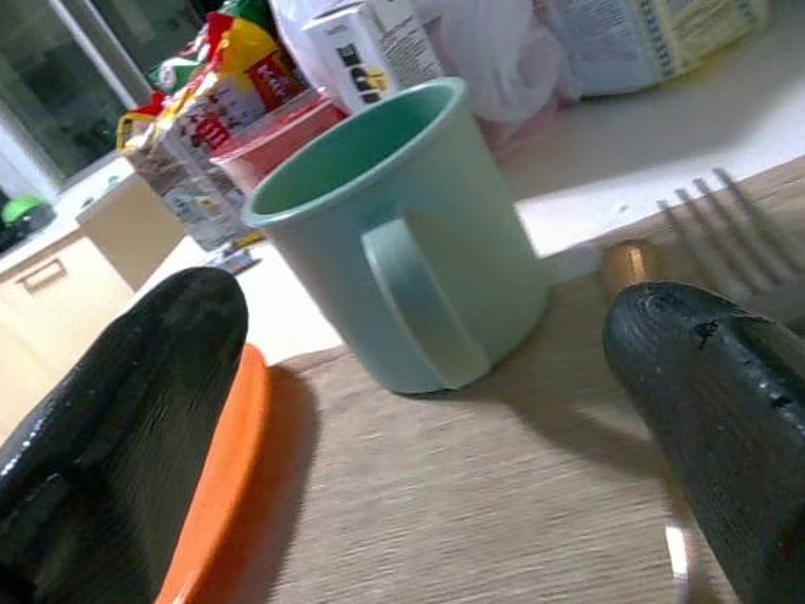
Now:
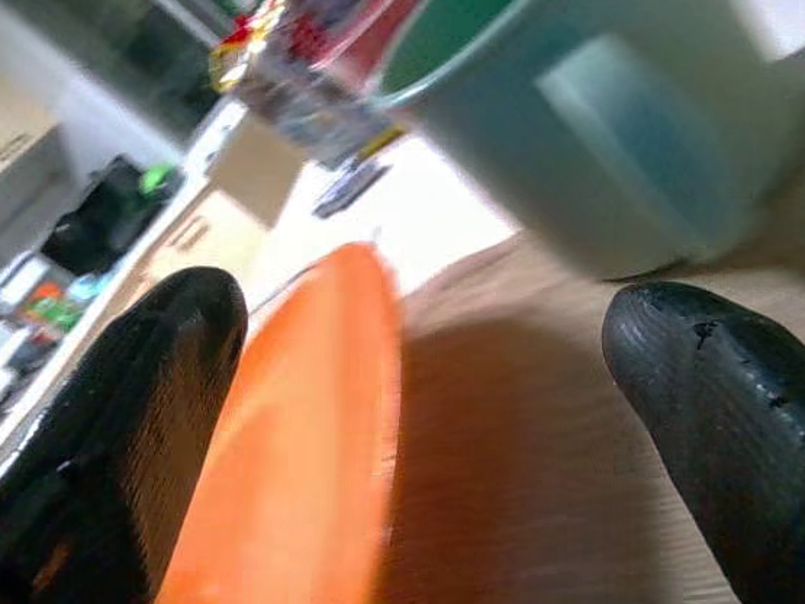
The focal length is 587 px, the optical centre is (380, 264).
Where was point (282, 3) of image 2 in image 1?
[196, 97]
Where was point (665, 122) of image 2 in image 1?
[427, 288]
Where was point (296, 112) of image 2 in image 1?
[187, 190]
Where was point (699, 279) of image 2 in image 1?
[457, 404]
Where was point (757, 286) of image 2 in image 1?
[489, 415]
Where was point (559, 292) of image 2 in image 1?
[363, 397]
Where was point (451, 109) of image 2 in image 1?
[301, 238]
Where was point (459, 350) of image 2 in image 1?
[274, 433]
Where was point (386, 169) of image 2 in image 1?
[258, 261]
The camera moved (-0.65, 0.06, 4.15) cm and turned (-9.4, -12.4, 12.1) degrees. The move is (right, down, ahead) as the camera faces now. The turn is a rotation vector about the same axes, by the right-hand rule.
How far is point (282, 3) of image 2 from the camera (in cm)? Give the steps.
Match in image 1: (196, 97)
Lens distortion: small
With the camera's turn undone = (196, 97) rotated by (9.4, 12.4, -12.1) degrees = (281, 29)
Parallax in y = 29 - 3 = 26 px
Pixels from centre = 29 - 264 = -235 px
Depth = (focal length · move down - pixels from centre · move ahead) / parallax = (587 · 0.06 - (-235) · 4.15) / 26 = (35.22 - (-975.25)) / 26 = 1010.47 / 26 = 38.9 cm
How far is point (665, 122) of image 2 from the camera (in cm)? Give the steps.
Match in image 1: (427, 288)
Lens distortion: small
With the camera's turn undone = (427, 288) rotated by (9.4, 12.4, -12.1) degrees = (553, 166)
Parallax in x = 553 - 665 = -112 px
Pixels from centre = 553 - 380 = 173 px
Depth = (focal length · move right - pixels from centre · move ahead) / parallax = (587 · (-0.65) - 173 · 4.15) / (-112) = (-381.55 - 717.95) / (-112) = -1099.5 / (-112) = 9.8 cm
